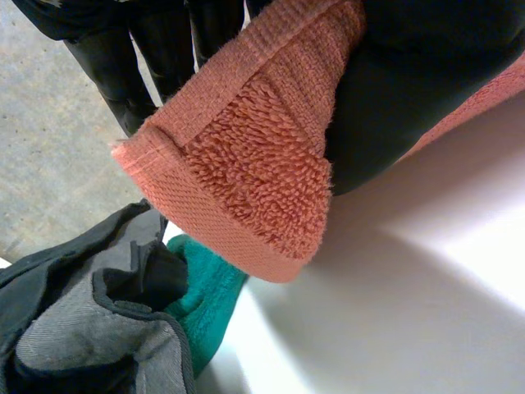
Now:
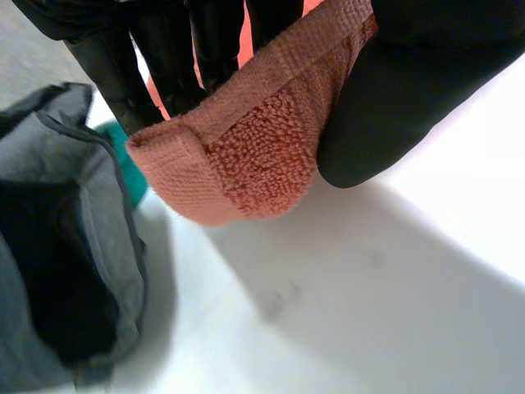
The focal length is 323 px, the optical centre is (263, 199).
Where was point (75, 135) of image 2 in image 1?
[133, 313]
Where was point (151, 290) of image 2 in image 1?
out of view
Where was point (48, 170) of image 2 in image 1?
[97, 352]
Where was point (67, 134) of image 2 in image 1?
[122, 313]
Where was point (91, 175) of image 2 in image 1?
[151, 356]
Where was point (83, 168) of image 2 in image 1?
[142, 346]
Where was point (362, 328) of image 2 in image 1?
out of view
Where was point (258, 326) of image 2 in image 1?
out of view
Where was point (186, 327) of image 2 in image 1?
out of view
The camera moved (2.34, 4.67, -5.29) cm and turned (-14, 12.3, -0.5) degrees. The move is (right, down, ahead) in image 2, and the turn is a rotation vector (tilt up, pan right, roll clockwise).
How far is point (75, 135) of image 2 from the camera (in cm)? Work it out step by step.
Same point in image 1: (133, 313)
Lens distortion: small
Without the rotation = (133, 313) rotated by (14, -12.3, 0.5) degrees = (53, 236)
Shift in y = 236 − 135 = 101 px
Pixels from centre = 236 − 199 = 37 px
Depth = (focal length × move down − pixels from centre × move ahead) / shift = (323 × 4.67 − 37 × (-5.29)) / 101 = (1508.41 − (-195.73)) / 101 = 1704.14 / 101 = 16.9 cm
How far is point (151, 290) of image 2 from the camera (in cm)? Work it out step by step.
Same point in image 1: out of view, so can't triangulate
Estimated depth ≈ 22.7 cm
